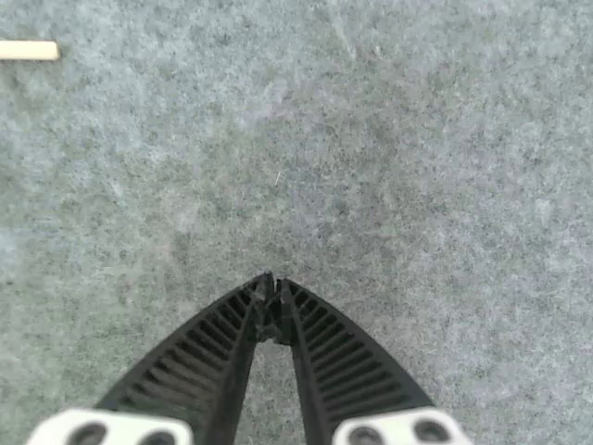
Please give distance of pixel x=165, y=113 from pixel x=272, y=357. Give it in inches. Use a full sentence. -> The distance from pixel x=165, y=113 to pixel x=272, y=357 is 3.7in.
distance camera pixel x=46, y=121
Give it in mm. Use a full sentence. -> In this image, the depth of pixel x=46, y=121 is roughly 140mm.
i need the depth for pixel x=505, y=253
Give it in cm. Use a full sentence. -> Pixel x=505, y=253 has a depth from the camera of 17.4cm.
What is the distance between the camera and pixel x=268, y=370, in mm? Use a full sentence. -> Relative to the camera, pixel x=268, y=370 sits at a depth of 146mm.
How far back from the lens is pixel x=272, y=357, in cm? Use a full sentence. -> The camera is separated from pixel x=272, y=357 by 14.6cm.
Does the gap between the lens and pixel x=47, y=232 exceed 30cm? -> No
